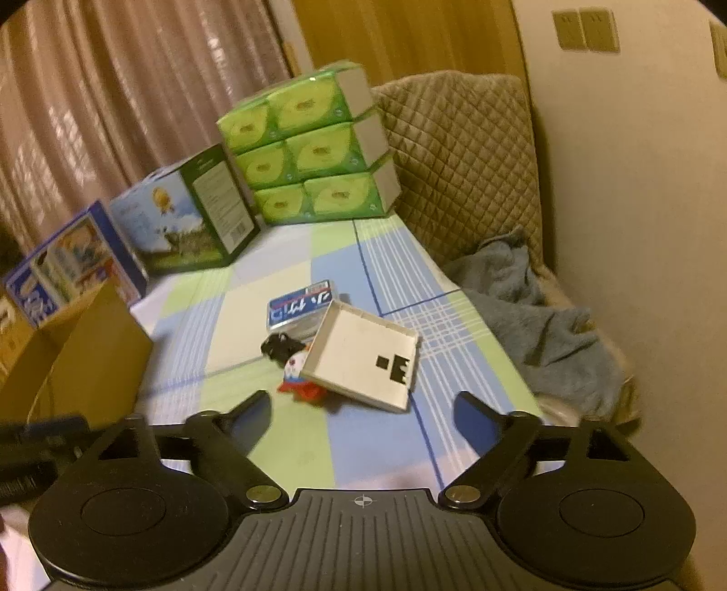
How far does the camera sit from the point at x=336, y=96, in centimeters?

40.7 cm from the camera.

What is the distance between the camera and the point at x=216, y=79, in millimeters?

The depth is 1086 mm.

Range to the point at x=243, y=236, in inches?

Depth: 23.9 in.

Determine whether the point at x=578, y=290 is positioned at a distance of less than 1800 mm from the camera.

yes

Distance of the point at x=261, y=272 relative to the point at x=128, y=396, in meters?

About 0.280 m, straight-line.

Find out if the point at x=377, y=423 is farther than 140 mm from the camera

yes

